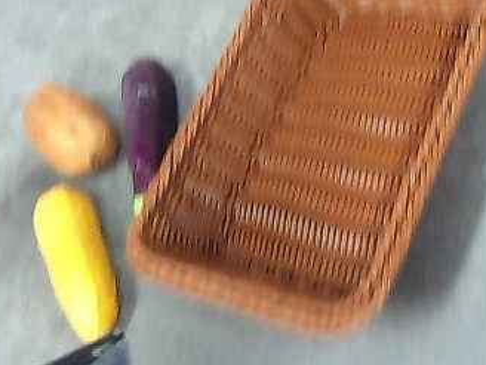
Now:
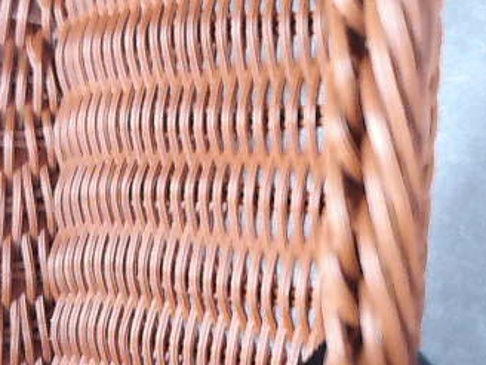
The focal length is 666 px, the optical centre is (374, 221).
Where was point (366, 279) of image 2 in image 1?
moved
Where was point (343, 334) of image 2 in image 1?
moved
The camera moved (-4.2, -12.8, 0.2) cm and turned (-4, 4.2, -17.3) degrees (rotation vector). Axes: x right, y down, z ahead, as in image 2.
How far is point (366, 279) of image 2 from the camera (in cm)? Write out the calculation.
Same point in image 1: it moved, so can't triangulate
Depth ≈ 8.8 cm
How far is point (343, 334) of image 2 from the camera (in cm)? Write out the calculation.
Same point in image 1: it moved, so can't triangulate
Depth ≈ 9.1 cm
